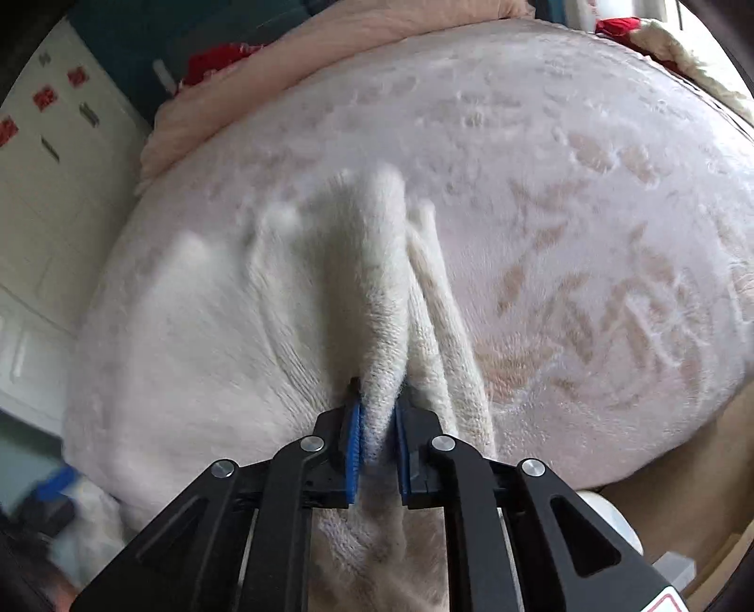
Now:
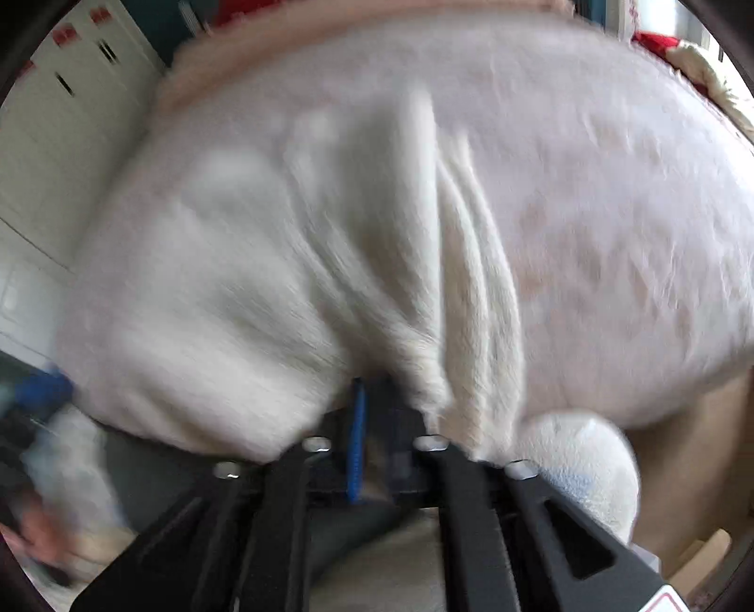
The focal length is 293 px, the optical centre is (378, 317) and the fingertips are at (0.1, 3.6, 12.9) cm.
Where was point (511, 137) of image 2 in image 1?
[483, 176]
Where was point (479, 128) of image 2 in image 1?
[448, 175]
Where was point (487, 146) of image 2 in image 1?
[459, 193]
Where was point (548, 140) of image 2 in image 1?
[524, 172]
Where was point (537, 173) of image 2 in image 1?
[514, 214]
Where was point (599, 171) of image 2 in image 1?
[582, 196]
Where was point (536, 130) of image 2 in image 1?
[510, 162]
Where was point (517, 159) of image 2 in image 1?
[491, 202]
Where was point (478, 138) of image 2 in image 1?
[447, 188]
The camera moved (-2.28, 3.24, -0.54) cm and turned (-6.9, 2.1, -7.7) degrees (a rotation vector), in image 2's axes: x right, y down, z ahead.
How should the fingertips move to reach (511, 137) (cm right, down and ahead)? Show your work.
Same point in image 1: (483, 176)
Lens distortion: too large to triangulate
Estimated depth: about 20.5 cm
Right of the camera: about 11.9 cm
Down from the camera: about -16.1 cm
From the fingertips = (right, down, depth) - fingertips = (11.9, -16.1, 20.5) - (0.1, 3.6, 12.9) = (11.8, -19.7, 7.6) cm
Would closing now pinch that exact spot? no
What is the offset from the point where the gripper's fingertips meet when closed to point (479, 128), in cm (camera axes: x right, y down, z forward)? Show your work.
Same point in image 1: (448, 175)
Lens distortion: too large to triangulate
Estimated depth: about 21.8 cm
Right of the camera: about 9.3 cm
Down from the camera: about -17.5 cm
From the fingertips = (right, down, depth) - fingertips = (9.3, -17.5, 21.8) - (0.1, 3.6, 12.9) = (9.2, -21.1, 8.9) cm
Would closing now pinch that exact spot? no
